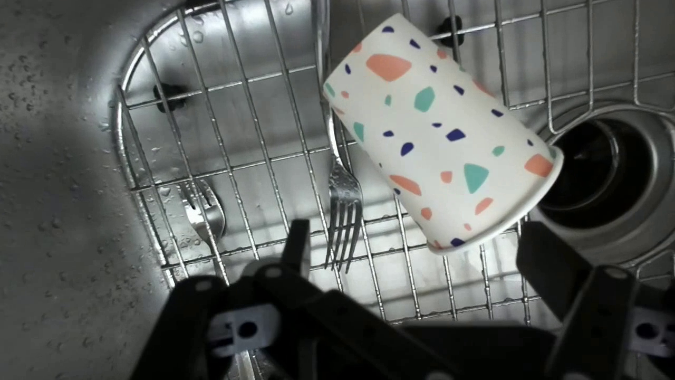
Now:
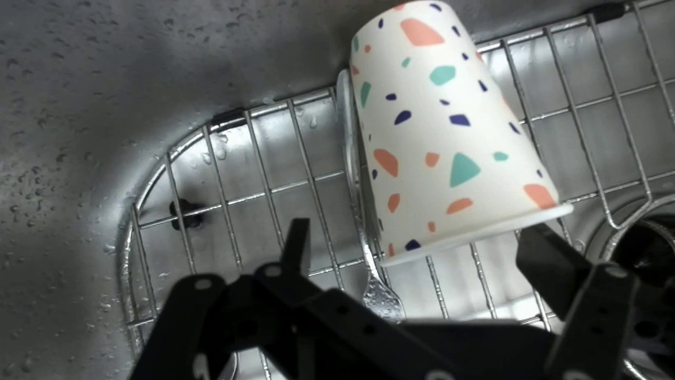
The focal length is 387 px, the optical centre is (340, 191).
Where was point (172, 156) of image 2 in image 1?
[149, 39]
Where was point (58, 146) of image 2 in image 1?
[38, 34]
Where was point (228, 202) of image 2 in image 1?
[207, 89]
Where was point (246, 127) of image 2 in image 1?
[220, 12]
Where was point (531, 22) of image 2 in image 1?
out of view
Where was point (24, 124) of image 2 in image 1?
[2, 17]
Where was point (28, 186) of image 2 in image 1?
[19, 74]
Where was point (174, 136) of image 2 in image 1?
[150, 18]
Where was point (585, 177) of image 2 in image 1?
[539, 83]
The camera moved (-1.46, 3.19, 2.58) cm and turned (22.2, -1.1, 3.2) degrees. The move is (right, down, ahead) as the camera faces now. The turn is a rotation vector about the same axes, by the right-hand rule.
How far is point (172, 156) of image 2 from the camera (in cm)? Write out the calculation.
Match in image 1: (149, 39)
Lens distortion: small
Without the rotation = (149, 39) rotated by (-22.2, 1.1, -3.2) degrees = (167, 206)
Parallax in y = 206 − 156 = 50 px
Pixels from centre = 206 − 191 = 15 px
Depth = (focal length × move down − pixels from centre × move ahead) ÷ parallax = (387 × 3.19 − 15 × 2.58) ÷ 50 = (1234.53 − 38.7) ÷ 50 = 1195.83 ÷ 50 = 23.9 cm
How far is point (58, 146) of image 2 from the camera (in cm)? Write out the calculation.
Match in image 1: (38, 34)
Lens distortion: small
Without the rotation = (38, 34) rotated by (-22.2, 1.1, -3.2) degrees = (65, 208)
Parallax in y = 208 − 146 = 62 px
Pixels from centre = 208 − 191 = 17 px
Depth = (focal length × move down − pixels from centre × move ahead) ÷ parallax = (387 × 3.19 − 17 × 2.58) ÷ 62 = (1234.53 − 43.86) ÷ 62 = 1190.67 ÷ 62 = 19.2 cm
